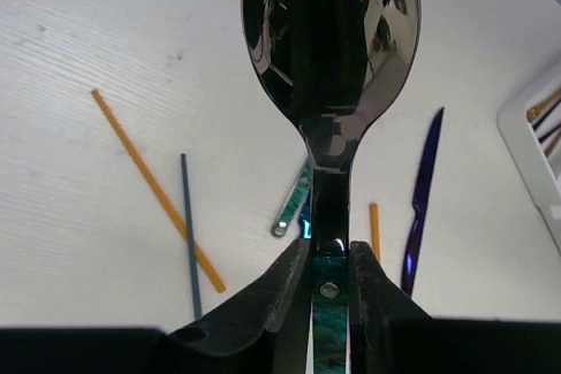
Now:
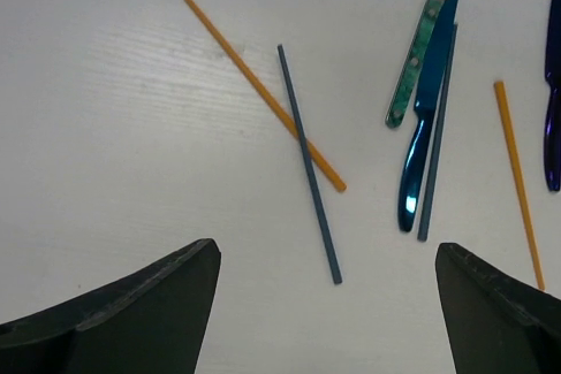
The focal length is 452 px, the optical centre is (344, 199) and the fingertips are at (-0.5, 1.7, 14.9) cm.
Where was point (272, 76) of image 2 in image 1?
[170, 179]
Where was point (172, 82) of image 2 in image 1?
[64, 175]
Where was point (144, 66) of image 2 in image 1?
[36, 157]
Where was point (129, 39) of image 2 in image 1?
[26, 127]
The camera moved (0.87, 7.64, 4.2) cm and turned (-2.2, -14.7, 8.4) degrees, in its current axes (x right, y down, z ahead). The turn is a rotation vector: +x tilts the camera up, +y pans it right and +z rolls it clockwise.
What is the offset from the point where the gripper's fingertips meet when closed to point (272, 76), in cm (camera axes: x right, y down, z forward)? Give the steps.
Match in image 1: (170, 179)
Lens distortion: small
Without the rotation = (170, 179) rotated by (2.2, 14.7, -8.4) degrees = (291, 179)
Disparity in y = 179 − 76 = 103 px
Pixels from centre = 179 − 199 = -20 px
Depth = (focal length × move down − pixels from centre × move ahead) / disparity = (452 × 7.64 − (-20) × 4.2) / 103 = (3453.28 − (-84)) / 103 = 3537.28 / 103 = 34.3 cm
Right of the camera = (x − centre x) × depth / focal length = (272 − 344) × 34.3 / 452 = -5.5 cm
Down from the camera = (y − centre y) × depth / focal length = (76 − 199) × 34.3 / 452 = -9.3 cm
Offset = (right, down, depth) − fingertips = (-5.5, -9.3, 34.3) − (-0.5, 1.7, 14.9) = (-5.0, -11.0, 19.4) cm
Between the fingers? no
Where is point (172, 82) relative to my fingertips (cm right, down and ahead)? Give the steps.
Match in image 1: (64, 175)
Lens distortion: small
Without the rotation = (64, 175) rotated by (2.2, 14.7, -8.4) degrees = (203, 190)
Disparity in y = 190 − 82 = 108 px
Pixels from centre = 190 − 199 = -9 px
Depth = (focal length × move down − pixels from centre × move ahead) / disparity = (452 × 7.64 − (-9) × 4.2) / 108 = (3453.28 − (-37.8)) / 108 = 3491.08 / 108 = 32.3 cm
Right of the camera ≈ -12.4 cm
Down from the camera ≈ -8.5 cm
Offset = (right, down, depth) − fingertips = (-12.4, -8.5, 32.3) − (-0.5, 1.7, 14.9) = (-11.9, -10.2, 17.4) cm
Between the fingers? no
